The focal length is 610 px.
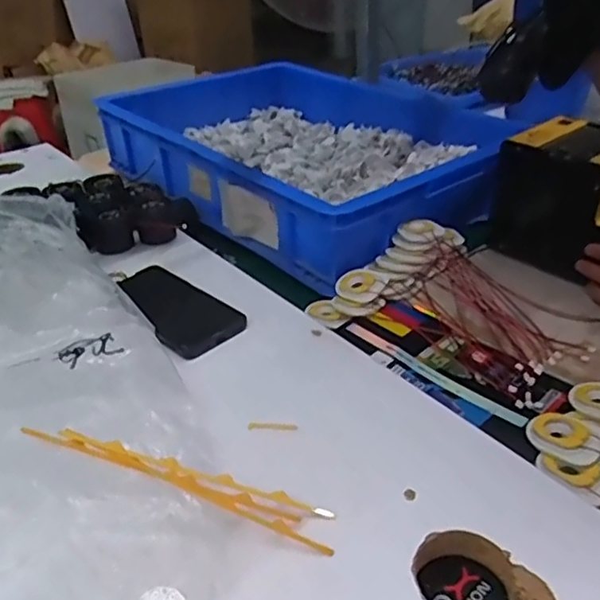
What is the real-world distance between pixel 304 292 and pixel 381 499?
33.8cm

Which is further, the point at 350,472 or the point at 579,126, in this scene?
the point at 579,126

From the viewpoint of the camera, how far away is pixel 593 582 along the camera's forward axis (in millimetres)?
365

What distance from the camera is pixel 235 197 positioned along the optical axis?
79.7 centimetres

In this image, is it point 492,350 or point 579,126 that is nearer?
point 492,350

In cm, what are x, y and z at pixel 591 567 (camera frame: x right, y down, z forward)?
(17.9, 16.5, 37.3)

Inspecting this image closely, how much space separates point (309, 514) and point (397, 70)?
4.067ft

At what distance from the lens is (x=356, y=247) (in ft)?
2.382

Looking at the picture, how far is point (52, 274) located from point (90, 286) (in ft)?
0.157

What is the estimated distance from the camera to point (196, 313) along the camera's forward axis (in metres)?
0.615

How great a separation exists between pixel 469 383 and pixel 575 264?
0.227 m

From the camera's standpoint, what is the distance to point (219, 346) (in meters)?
0.580

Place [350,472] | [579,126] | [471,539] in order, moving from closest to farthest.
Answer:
1. [471,539]
2. [350,472]
3. [579,126]

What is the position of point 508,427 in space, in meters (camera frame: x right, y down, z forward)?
(0.180, 0.110, 0.522)

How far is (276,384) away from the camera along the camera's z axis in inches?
21.00

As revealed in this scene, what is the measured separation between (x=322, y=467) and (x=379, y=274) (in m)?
0.291

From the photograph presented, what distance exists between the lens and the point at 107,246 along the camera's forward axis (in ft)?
2.494

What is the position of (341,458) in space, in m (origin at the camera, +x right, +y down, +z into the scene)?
(0.032, 0.120, 0.460)

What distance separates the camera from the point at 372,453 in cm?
45.9

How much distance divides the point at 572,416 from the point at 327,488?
225mm

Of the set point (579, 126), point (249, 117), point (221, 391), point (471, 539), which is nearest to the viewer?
point (471, 539)

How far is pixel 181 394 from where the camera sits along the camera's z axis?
48.2 cm

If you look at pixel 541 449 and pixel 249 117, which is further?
pixel 249 117
